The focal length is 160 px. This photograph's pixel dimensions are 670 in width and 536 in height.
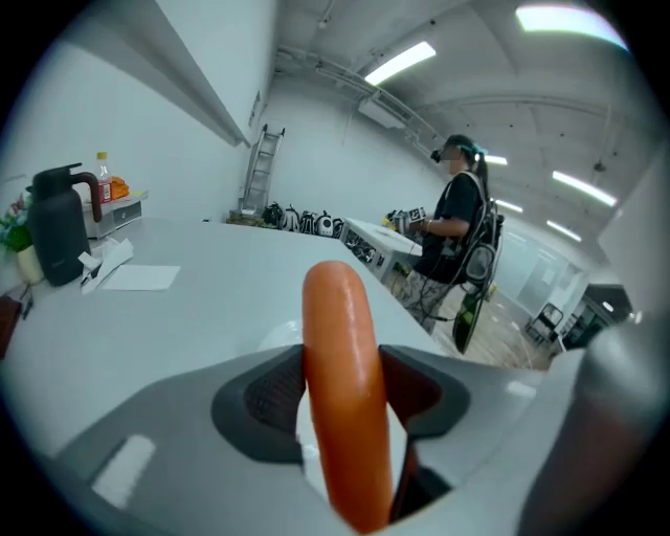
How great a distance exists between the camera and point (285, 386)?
0.06 m

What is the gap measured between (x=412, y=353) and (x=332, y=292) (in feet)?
0.18

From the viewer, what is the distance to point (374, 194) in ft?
11.46

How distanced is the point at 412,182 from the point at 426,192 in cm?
62.9

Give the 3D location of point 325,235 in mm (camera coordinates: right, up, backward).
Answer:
(-235, 626, -2942)

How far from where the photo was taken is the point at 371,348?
0.08 metres

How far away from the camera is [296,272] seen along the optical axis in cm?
36.5

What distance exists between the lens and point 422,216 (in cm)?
72.6

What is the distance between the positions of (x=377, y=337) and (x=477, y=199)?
78.1cm

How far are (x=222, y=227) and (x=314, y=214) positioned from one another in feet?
9.13

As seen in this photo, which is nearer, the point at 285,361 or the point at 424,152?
the point at 285,361

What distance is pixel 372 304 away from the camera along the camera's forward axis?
1.125ft

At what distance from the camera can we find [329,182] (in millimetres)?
3046

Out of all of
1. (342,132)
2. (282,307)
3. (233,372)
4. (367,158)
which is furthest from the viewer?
(367,158)

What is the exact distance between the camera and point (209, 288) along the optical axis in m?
0.23

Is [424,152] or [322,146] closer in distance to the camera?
[322,146]

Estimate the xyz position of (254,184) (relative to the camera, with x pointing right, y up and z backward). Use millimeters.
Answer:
(-1565, 1583, -2592)

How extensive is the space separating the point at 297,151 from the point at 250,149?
87.9 centimetres

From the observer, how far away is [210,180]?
1.22 m

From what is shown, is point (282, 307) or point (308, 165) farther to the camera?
point (308, 165)

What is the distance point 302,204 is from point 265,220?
3.065 feet

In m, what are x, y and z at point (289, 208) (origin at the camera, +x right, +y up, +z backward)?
(-0.925, 1.143, -2.866)

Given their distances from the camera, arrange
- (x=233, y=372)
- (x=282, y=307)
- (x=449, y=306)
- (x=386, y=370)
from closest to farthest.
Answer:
(x=233, y=372) < (x=386, y=370) < (x=282, y=307) < (x=449, y=306)
